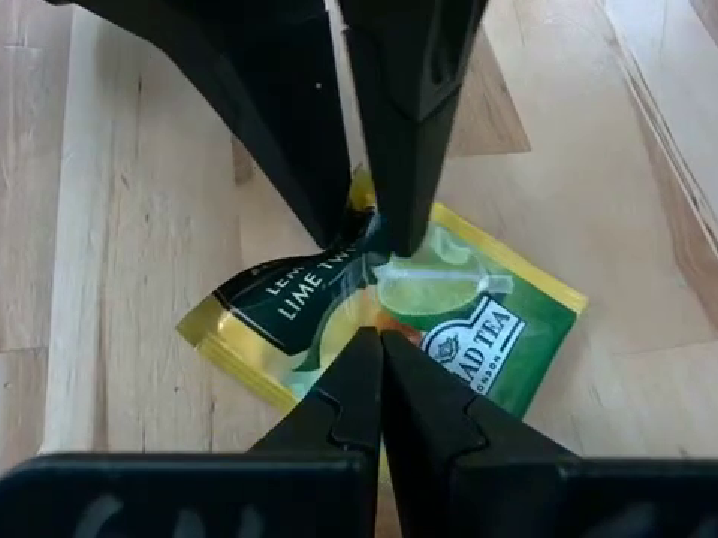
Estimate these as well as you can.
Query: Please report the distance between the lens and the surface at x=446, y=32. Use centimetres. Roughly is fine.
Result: 9 centimetres
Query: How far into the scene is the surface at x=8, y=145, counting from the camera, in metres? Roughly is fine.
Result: 0.15 metres
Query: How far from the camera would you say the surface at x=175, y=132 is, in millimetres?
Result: 163 millimetres
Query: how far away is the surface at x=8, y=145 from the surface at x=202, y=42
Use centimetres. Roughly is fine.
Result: 12 centimetres
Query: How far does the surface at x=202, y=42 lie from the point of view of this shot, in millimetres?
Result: 80 millimetres
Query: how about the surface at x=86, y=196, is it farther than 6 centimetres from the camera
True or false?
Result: True
